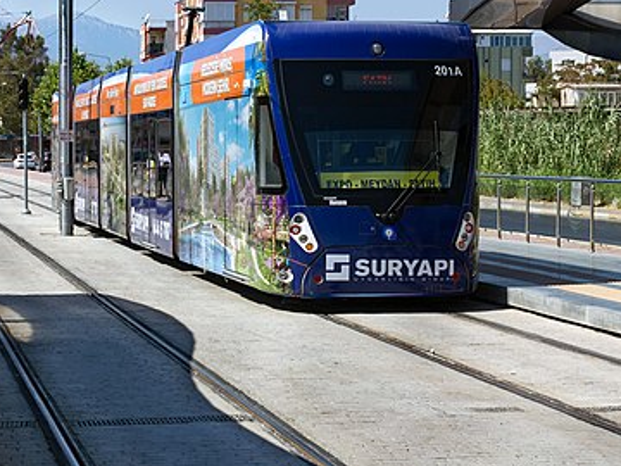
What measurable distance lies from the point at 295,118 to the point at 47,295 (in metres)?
4.51

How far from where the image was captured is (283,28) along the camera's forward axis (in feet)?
56.8

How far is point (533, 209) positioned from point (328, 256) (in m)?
10.5

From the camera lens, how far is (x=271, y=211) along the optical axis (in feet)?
55.7

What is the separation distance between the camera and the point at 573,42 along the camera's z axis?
20.3m

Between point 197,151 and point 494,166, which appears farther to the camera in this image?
point 494,166

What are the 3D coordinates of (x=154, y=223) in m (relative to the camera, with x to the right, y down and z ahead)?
(-2.41, -0.15, 23.95)

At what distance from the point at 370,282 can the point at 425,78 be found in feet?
7.59

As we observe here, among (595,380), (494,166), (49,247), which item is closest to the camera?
(595,380)

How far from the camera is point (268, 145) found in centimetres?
1701

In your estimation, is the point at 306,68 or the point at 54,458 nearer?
the point at 54,458

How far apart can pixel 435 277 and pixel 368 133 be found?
1738 mm

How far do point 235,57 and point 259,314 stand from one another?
10.2ft

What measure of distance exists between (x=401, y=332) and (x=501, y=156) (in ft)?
91.2

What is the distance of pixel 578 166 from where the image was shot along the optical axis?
41.4 metres

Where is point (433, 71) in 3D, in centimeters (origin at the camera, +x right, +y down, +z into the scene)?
(135, -177, 1708)

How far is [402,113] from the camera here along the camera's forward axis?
16979 millimetres

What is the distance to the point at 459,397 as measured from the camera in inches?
450

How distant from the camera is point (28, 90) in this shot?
56688 mm

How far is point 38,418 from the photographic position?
10595 millimetres

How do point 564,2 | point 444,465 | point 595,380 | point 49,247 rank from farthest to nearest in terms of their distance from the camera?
1. point 49,247
2. point 564,2
3. point 595,380
4. point 444,465

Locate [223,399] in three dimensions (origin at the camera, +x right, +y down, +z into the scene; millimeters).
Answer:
(-640, 1223, 11403)

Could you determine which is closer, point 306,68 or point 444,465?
point 444,465
